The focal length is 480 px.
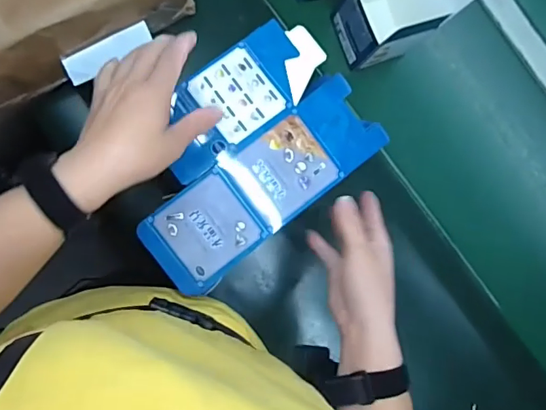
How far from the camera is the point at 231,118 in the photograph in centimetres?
44.0

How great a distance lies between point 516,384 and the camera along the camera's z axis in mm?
656

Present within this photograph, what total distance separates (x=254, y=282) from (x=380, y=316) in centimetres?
23.1

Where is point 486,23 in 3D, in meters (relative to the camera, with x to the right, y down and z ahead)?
(0.294, -0.249, 0.661)

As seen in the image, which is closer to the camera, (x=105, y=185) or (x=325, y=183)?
(x=105, y=185)

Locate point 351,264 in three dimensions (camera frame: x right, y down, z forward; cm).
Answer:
(6.7, 5.1, 41.0)

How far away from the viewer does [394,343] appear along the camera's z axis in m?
0.397

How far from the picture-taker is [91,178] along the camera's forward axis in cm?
33.8

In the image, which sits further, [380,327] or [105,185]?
[380,327]

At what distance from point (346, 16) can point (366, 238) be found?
1.017ft

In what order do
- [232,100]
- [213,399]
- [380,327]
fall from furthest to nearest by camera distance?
[232,100] → [380,327] → [213,399]

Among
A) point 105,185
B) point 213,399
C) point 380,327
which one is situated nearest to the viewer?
point 213,399

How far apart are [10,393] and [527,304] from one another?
2.607ft

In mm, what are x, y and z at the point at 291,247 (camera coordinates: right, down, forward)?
(24, 55, 623)

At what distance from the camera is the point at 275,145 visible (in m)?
0.439

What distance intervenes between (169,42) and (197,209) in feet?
0.470

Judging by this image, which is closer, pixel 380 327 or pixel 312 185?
pixel 380 327

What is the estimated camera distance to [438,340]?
2.109ft

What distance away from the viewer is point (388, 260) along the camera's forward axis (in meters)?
0.420

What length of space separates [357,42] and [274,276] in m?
0.306

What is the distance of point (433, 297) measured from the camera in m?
0.633

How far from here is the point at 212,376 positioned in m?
0.264

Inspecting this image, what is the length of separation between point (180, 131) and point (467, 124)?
0.540m
